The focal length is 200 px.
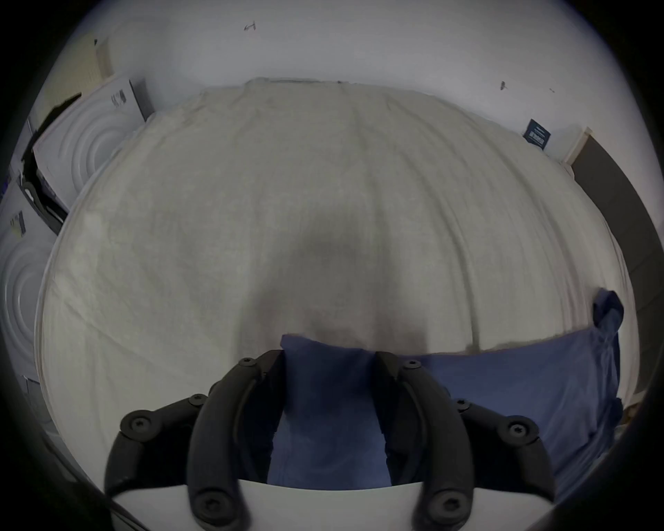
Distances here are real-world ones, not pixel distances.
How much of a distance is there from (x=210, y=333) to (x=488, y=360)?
0.188 metres

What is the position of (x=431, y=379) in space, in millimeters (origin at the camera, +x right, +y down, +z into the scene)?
(44, 51, 72)

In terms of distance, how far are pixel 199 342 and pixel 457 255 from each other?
0.639ft

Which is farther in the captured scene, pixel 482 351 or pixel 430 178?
pixel 430 178

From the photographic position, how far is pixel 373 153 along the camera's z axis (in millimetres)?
194

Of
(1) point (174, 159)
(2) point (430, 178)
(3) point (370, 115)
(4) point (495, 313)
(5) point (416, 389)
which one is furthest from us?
(3) point (370, 115)

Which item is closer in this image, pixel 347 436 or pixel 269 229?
pixel 347 436

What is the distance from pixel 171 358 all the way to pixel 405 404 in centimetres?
14.3

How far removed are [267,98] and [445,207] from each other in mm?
437

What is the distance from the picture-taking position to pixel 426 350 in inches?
4.12

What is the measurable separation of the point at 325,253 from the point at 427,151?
0.672ft

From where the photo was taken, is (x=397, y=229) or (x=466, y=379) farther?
(x=397, y=229)

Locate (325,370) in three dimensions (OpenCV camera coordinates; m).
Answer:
(-0.004, 0.060, 0.104)

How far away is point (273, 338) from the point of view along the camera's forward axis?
10.7 cm

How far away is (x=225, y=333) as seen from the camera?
0.106 metres

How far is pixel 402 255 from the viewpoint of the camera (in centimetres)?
13.3

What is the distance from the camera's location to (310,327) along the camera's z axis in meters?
0.111

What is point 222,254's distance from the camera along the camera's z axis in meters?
0.130

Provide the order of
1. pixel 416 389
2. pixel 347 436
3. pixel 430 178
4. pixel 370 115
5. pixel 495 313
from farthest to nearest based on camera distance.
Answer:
pixel 370 115
pixel 430 178
pixel 495 313
pixel 347 436
pixel 416 389

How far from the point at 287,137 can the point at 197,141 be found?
15.9 cm

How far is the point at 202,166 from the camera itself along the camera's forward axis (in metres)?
0.184

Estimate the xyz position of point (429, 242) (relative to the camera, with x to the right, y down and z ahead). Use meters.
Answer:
(0.074, -0.018, 0.138)

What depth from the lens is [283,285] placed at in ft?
0.399
